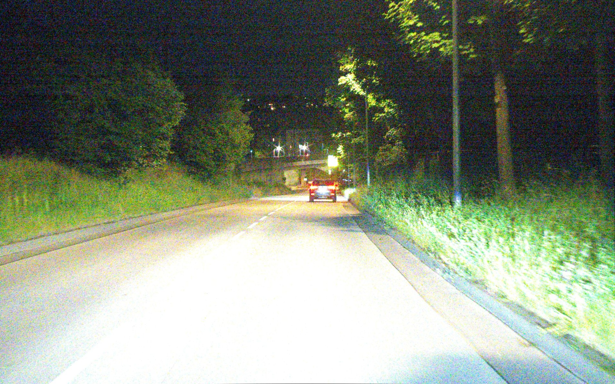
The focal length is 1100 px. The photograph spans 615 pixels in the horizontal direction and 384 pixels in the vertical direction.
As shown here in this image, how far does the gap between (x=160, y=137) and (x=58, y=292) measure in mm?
28433

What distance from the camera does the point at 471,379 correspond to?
8.35 m

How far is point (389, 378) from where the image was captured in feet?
27.1

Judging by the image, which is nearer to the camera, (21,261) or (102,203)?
(21,261)

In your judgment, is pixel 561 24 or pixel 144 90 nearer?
pixel 561 24

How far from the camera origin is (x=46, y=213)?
24396 mm

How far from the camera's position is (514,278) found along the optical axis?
11918 millimetres

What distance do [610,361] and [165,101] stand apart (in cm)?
3526

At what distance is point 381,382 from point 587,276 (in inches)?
116

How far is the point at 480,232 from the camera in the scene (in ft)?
52.0

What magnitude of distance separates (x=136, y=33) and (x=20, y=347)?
34853 mm

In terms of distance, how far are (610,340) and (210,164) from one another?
66304 mm

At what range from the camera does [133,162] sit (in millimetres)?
46349

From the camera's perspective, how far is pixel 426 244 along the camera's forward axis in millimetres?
21118

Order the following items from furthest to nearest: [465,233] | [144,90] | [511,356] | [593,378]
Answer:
[144,90]
[465,233]
[511,356]
[593,378]

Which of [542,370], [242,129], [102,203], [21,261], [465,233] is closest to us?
[542,370]

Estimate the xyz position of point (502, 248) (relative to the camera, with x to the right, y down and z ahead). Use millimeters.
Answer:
(2533, 767, 14128)

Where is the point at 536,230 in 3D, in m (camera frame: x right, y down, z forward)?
(3.22, 0.58, 15.33)

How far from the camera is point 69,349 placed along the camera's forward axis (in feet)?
31.4

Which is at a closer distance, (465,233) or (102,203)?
(465,233)

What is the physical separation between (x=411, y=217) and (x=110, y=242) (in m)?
7.24

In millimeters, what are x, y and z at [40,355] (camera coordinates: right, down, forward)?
(-2248, 1409, 9297)

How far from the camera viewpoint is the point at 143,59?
43.0 m
